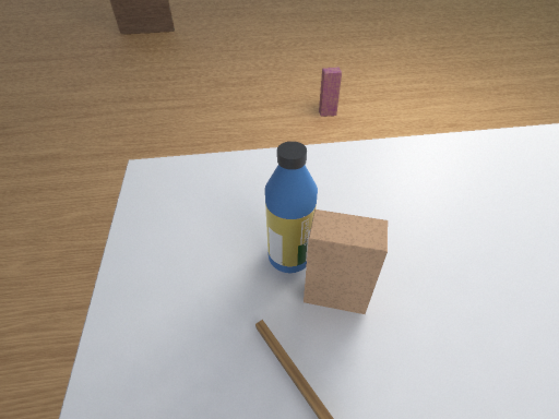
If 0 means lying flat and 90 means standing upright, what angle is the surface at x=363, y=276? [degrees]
90
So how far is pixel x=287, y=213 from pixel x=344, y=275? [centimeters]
8.8
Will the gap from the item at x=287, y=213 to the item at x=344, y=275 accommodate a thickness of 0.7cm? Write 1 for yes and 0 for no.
1
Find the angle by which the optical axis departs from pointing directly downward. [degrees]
44
